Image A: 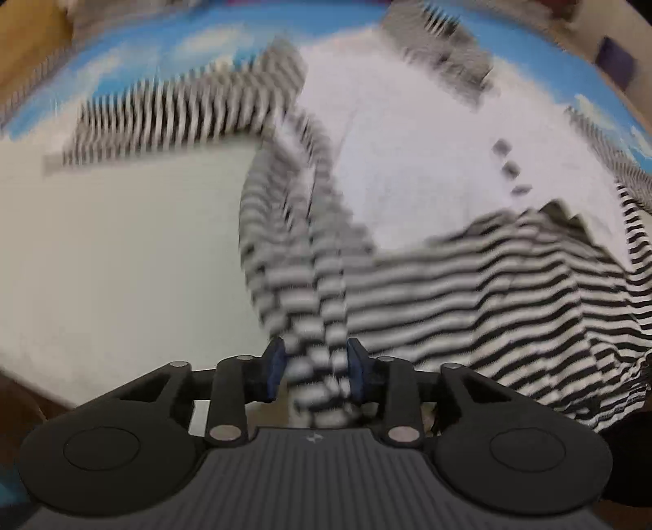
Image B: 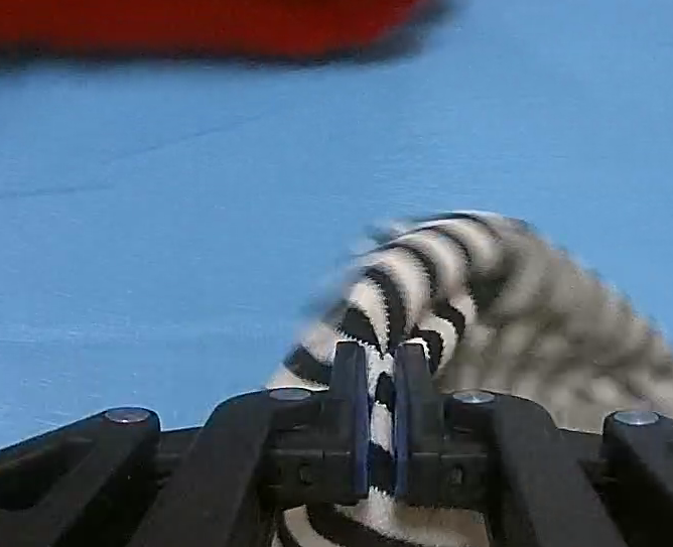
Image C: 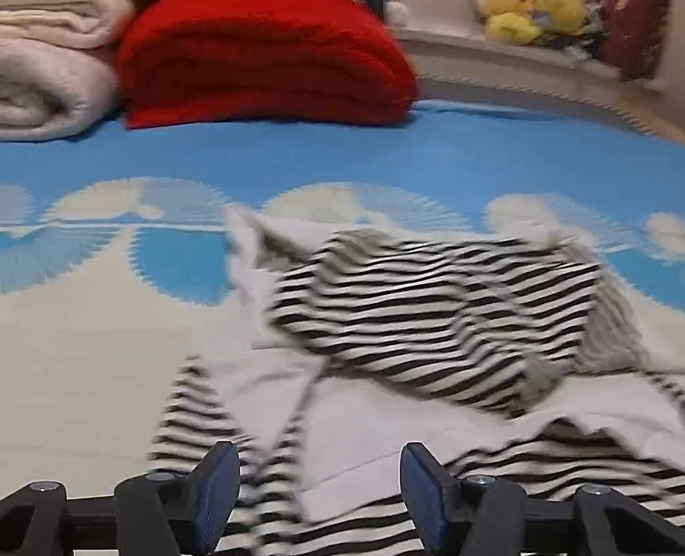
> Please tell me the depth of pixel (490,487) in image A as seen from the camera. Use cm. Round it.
roughly 4 cm
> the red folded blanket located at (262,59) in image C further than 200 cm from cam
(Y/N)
N
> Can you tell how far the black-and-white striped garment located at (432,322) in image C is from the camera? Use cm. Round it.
roughly 45 cm
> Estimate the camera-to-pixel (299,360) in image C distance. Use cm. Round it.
roughly 43 cm
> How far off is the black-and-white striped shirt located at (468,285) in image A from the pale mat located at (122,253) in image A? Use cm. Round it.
roughly 29 cm
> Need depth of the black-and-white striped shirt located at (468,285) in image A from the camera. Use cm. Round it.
roughly 21 cm
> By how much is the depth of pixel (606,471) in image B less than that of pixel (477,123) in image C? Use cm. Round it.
100 cm
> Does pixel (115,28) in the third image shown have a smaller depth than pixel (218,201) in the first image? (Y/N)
N
